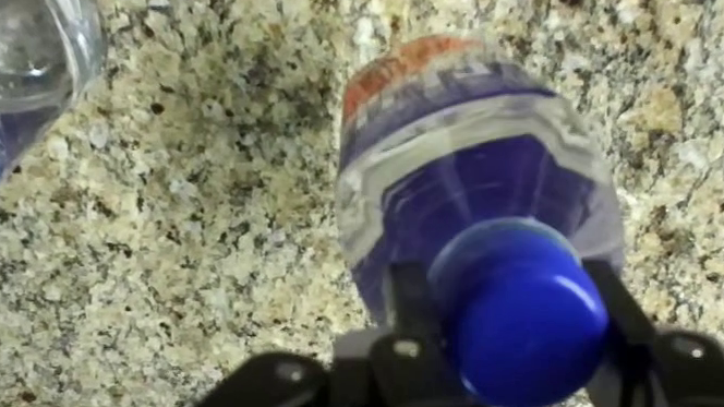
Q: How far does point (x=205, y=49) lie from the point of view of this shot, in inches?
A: Somewhere near 14in.
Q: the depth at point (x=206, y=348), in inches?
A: It's roughly 17in from the lens.
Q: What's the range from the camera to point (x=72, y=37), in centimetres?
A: It's about 30cm away.
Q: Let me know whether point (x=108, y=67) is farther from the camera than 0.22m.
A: Yep
